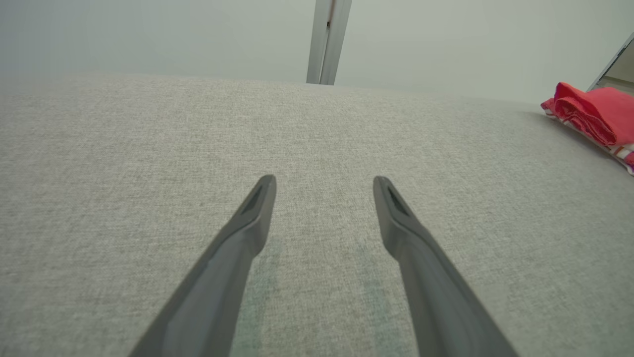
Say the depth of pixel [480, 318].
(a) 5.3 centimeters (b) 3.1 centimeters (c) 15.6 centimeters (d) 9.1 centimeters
(a)
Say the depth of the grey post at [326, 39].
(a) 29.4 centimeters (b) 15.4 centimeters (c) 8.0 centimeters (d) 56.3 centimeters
(d)
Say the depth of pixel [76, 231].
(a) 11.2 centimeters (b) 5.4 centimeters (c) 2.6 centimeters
(a)
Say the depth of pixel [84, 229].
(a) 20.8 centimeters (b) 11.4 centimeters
(b)
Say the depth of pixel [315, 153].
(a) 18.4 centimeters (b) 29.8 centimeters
(a)
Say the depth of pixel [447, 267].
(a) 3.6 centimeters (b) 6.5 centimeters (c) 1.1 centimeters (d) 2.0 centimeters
(b)
